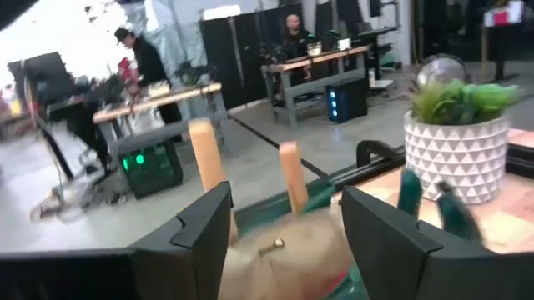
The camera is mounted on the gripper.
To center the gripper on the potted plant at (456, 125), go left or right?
right

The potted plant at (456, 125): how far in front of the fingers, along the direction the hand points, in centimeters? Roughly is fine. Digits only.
26

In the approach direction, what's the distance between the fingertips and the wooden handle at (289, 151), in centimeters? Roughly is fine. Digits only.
12

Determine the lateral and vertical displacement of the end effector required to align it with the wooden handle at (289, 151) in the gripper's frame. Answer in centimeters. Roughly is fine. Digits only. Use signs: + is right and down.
(1, 2)

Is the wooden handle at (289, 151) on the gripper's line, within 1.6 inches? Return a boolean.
True

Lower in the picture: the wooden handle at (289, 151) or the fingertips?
The fingertips

